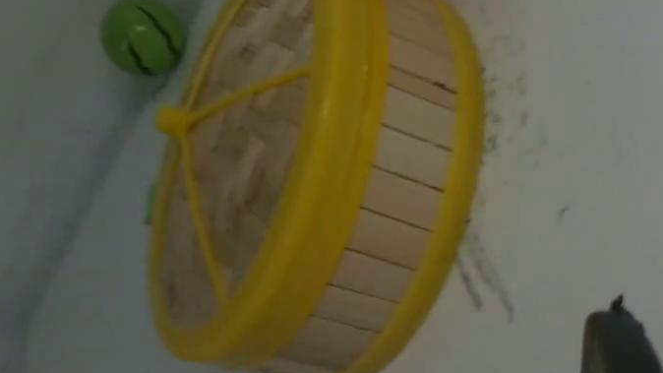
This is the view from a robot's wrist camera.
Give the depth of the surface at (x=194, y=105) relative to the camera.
0.461 metres.
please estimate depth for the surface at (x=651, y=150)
0.315 metres.
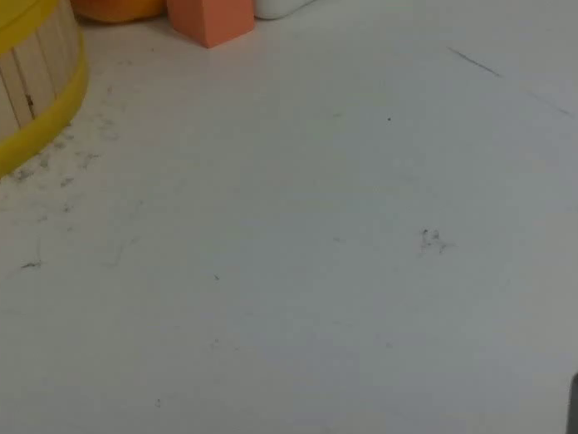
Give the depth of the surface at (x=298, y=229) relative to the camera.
0.330 metres.
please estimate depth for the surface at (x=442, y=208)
0.335 metres.
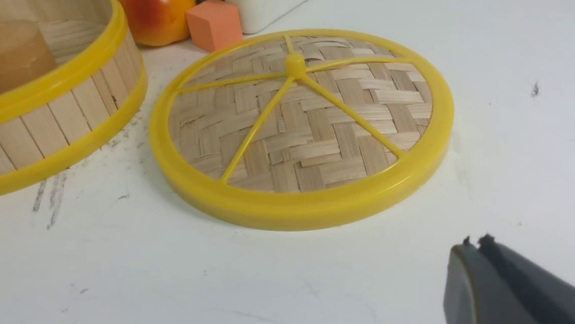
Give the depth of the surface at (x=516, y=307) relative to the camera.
0.084 metres.
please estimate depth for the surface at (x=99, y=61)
0.344 metres.
